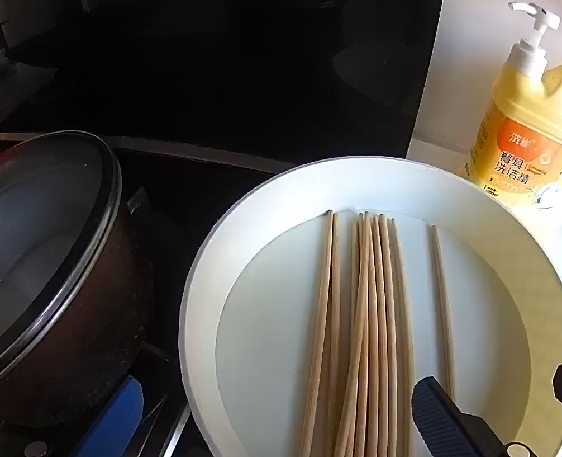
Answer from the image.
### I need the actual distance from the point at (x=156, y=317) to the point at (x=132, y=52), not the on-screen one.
That's roughly 30.5cm.

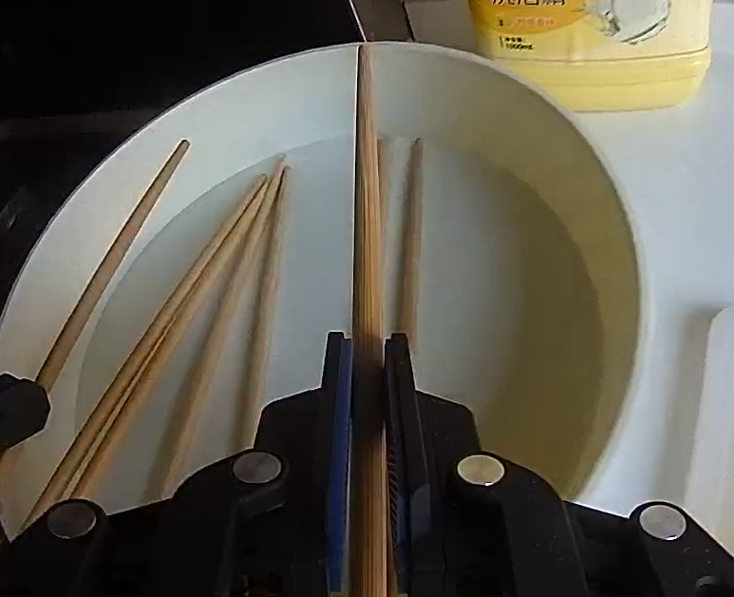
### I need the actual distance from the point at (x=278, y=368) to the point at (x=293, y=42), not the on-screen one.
That's roughly 20.6cm.

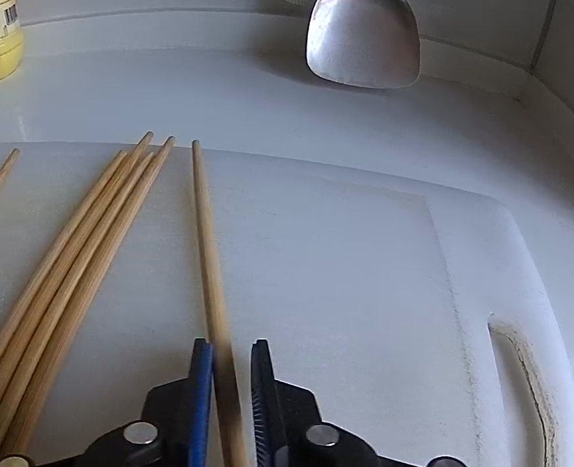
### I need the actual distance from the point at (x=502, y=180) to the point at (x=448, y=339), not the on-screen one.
That's roughly 16.2cm.

